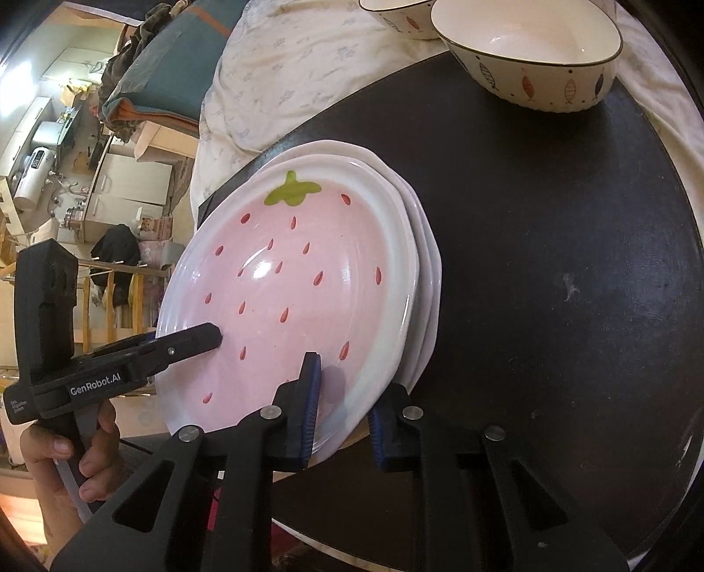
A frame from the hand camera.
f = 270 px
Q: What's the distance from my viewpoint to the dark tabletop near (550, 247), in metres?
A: 0.103 metres
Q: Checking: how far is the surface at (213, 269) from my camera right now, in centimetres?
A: 19.7 centimetres
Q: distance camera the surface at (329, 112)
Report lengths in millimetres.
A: 205 millimetres
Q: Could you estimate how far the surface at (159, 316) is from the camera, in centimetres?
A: 18.5 centimetres
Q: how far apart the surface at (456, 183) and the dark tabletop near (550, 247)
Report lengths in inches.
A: 2.5 inches
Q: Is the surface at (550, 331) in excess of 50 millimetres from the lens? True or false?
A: True
